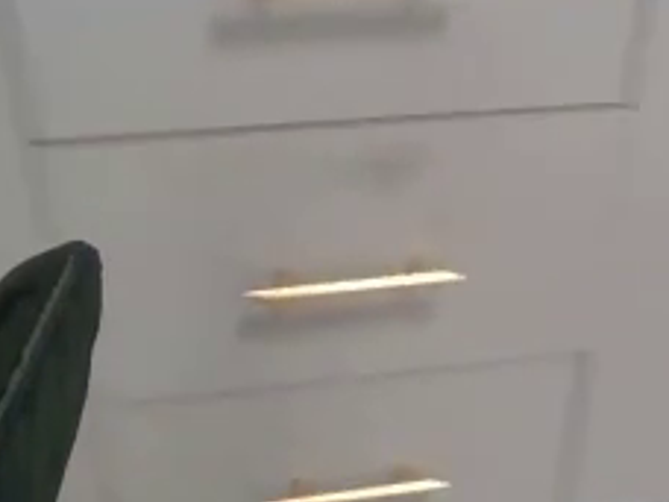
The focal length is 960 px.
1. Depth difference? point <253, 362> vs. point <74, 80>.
It's 14 centimetres deeper.
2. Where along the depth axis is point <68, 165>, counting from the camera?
It's about 62 centimetres away.
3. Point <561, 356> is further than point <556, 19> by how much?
Point <561, 356> sits 17 centimetres further back.
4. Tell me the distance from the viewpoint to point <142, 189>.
Looks like 64 centimetres.
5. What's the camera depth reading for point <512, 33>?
62 centimetres, roughly.
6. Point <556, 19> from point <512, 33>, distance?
My estimate is 3 centimetres.
